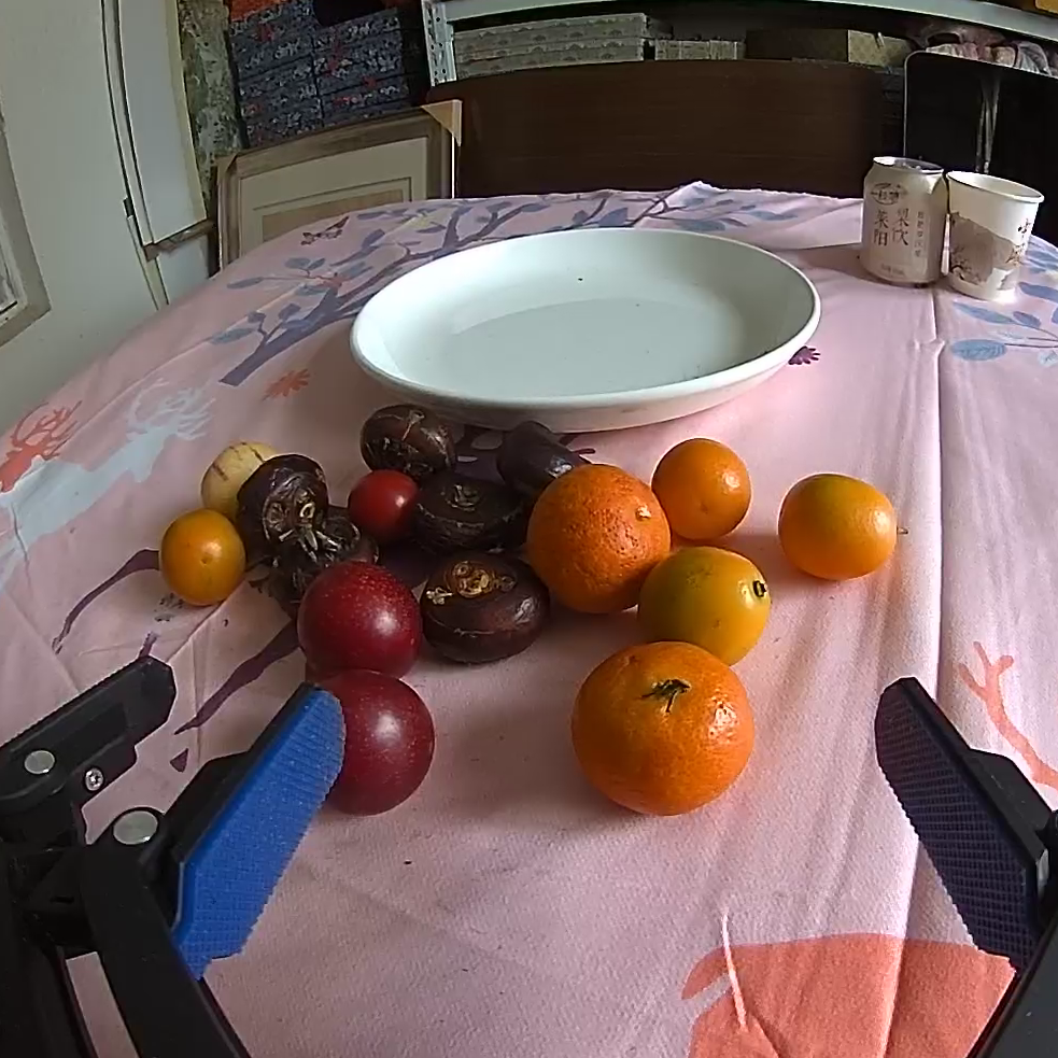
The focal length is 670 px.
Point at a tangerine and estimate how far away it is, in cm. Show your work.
Pixel: (701, 483)
Edges: (682, 443), (726, 533)
Apparent size = sqrt((726 - 682)**2 + (533 - 443)**2) = 100 px
Physical size ~ 3.5 cm
Depth = focal length * physical size / apparent size = 670 * 3.5 / 100 = 23.4 cm
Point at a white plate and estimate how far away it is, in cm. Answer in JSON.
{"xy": [575, 328], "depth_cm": 38.1}
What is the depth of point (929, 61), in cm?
85.0
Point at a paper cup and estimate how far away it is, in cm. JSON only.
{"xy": [993, 212], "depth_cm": 36.4}
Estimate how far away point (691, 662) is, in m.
0.155
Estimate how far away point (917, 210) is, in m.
0.400
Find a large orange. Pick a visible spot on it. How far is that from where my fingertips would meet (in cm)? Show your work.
Where the fingertips would meet: pixel (618, 684), depth ~ 12.9 cm
Large orange: pixel (659, 717), depth ~ 14.4 cm
Forward = object depth - fingertip depth = 14.4 - 12.9 = 1.5 cm
Right of the fingertips ~ 0.9 cm
Down from the fingertips ~ 1.2 cm
Distance = sqrt(forward**2 + right**2 + down**2) = sqrt(1.5**2 + 0.9**2 + 1.2**2) = 2.1 cm
